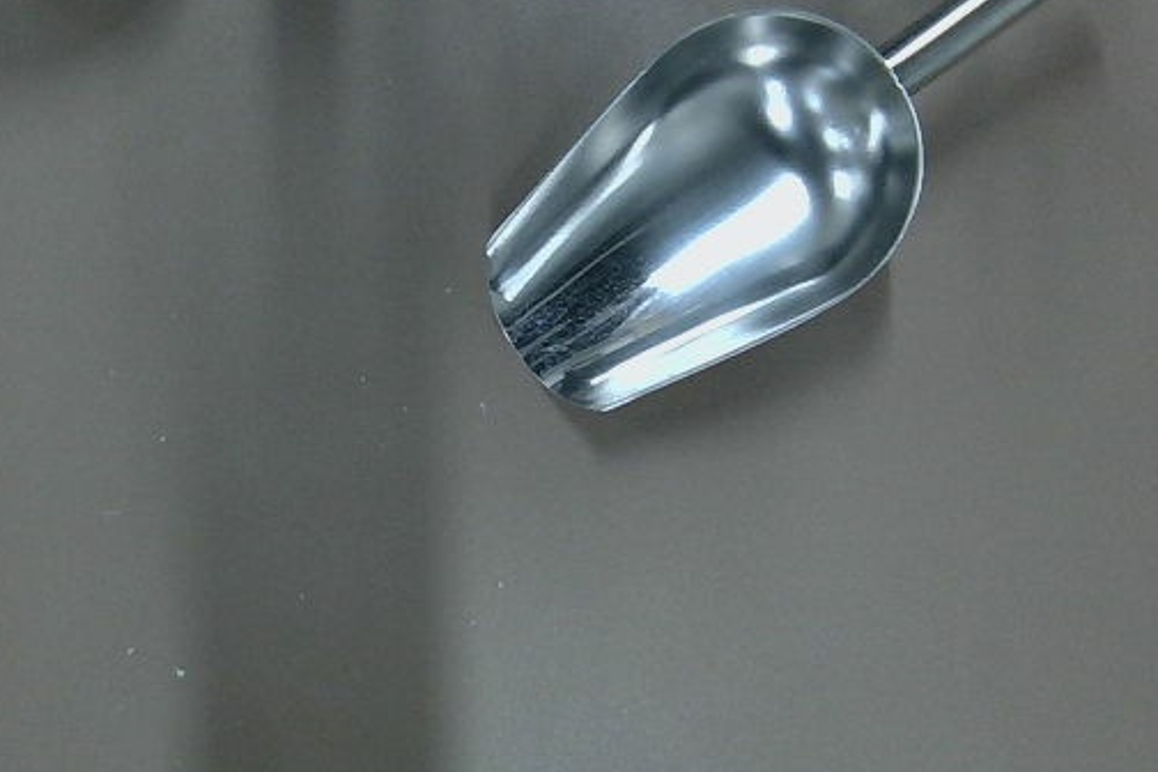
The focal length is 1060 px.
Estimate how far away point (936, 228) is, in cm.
36.4
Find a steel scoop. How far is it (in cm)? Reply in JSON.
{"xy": [743, 189], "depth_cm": 33.9}
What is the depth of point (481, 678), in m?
0.369
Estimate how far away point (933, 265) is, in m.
0.364
